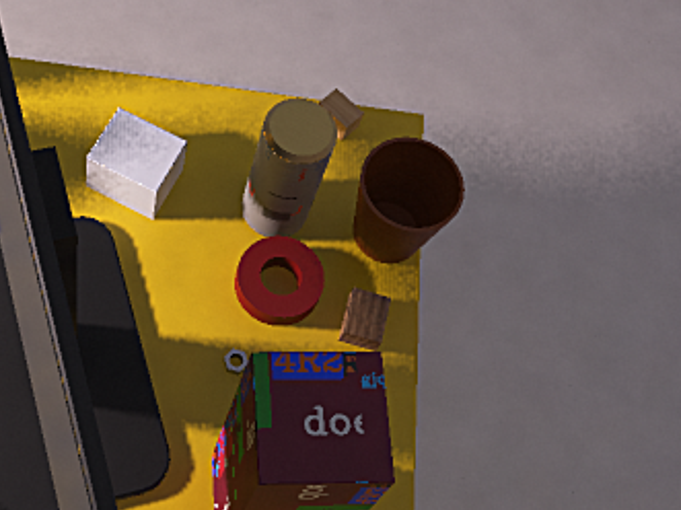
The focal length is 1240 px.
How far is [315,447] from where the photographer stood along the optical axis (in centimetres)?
68.3

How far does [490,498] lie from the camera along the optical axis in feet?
6.24

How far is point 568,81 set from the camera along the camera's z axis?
7.362 feet

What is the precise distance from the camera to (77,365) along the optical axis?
17.80 inches

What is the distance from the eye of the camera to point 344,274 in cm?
97.9

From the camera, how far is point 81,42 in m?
2.09

